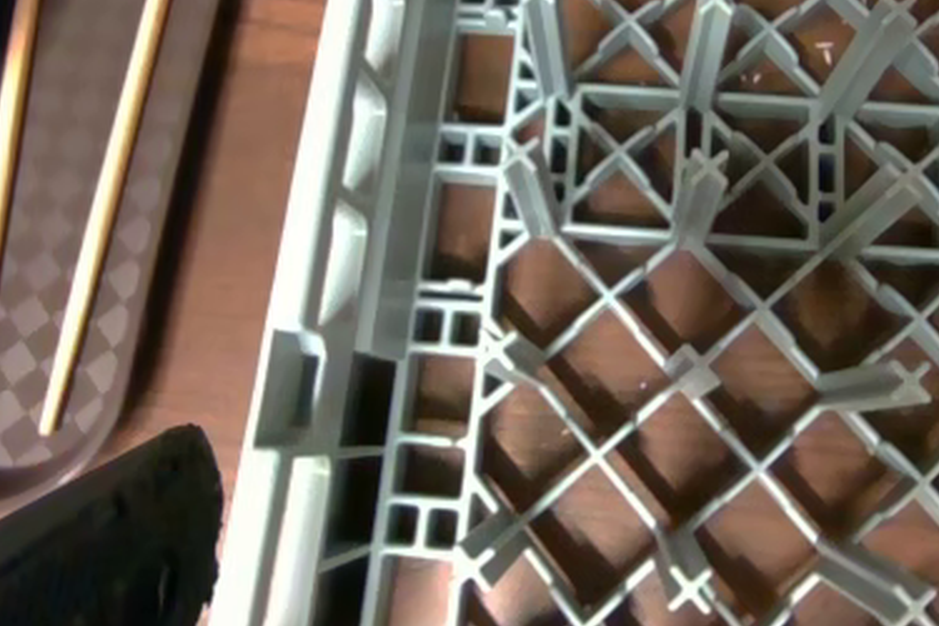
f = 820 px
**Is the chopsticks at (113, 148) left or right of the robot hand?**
Left for the chopsticks at (113, 148).

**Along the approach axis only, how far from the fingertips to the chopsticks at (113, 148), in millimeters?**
227 millimeters.

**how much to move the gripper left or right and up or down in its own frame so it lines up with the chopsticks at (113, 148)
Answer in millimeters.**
You'd move 191 millimeters left and 45 millimeters down.

